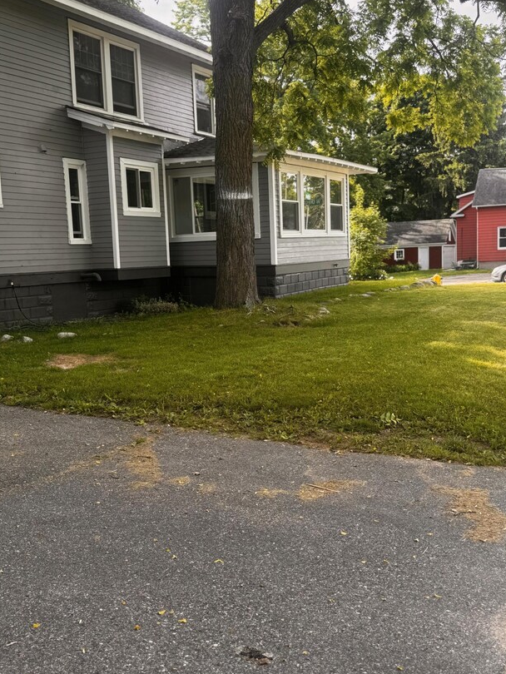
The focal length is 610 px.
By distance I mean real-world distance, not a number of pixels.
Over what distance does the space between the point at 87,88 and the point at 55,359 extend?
28.6 feet

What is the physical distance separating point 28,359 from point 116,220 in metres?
6.35

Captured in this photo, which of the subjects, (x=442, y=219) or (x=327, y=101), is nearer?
(x=327, y=101)

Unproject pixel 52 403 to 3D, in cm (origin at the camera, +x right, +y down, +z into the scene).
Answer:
(-214, 72, 649)

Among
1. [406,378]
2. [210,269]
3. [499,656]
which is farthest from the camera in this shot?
[210,269]

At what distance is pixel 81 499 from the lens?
160 inches

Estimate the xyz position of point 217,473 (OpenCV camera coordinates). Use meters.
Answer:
(-0.26, 1.02, 4.52)

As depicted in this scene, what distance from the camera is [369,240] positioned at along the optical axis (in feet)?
94.8

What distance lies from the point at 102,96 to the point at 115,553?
45.7ft

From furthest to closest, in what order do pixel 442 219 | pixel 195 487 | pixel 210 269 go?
pixel 442 219 → pixel 210 269 → pixel 195 487

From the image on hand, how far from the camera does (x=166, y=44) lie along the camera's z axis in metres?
16.1

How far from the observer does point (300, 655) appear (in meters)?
2.48

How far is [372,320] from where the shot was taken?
11618 mm

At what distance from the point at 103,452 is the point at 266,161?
10.5 metres

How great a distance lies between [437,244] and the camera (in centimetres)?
4309

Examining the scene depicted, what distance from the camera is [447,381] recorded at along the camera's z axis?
659 cm

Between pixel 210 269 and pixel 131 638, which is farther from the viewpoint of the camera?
pixel 210 269

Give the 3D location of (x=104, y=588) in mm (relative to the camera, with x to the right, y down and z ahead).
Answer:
(-725, 1229, 2974)

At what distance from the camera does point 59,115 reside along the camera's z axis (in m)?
13.7

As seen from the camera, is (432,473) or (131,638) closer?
(131,638)

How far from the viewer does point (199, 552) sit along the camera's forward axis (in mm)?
3323

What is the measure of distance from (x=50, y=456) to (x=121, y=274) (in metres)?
9.97

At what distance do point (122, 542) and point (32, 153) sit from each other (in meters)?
11.7
